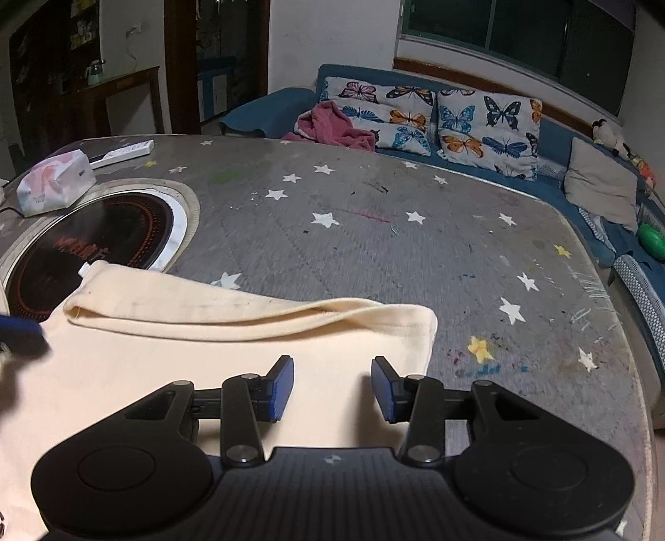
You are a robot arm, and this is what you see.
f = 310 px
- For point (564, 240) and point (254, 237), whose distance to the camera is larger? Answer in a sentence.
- It would be point (564, 240).
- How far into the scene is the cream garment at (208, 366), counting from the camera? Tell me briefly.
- Looks like 0.164 meters.
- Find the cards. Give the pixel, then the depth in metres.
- No cards in view, so I can't say.
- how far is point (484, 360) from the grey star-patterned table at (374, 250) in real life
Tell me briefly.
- Around 0.134 meters, point to point.
